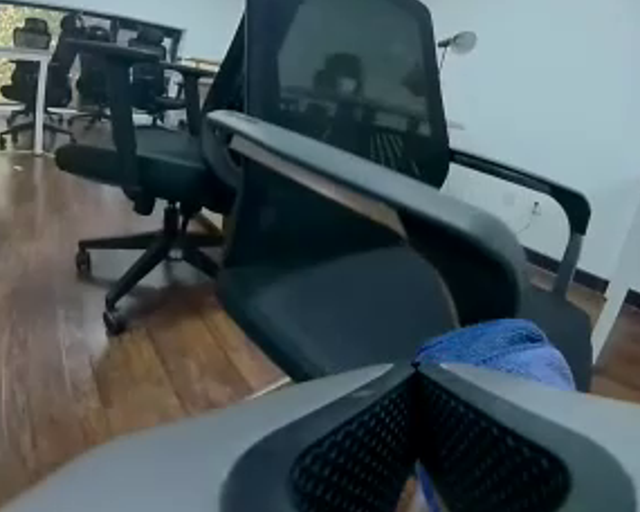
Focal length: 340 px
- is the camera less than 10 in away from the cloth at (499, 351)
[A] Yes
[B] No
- A
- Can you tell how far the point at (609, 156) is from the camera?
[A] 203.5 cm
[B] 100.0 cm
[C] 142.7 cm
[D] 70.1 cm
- C
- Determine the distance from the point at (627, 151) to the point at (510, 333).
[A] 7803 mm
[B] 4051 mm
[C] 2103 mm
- C
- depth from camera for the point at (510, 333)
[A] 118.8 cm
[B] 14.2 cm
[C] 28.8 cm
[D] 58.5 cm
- B
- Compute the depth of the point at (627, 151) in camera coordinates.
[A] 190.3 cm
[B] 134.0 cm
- B
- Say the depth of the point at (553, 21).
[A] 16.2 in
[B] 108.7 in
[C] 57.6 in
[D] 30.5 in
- C
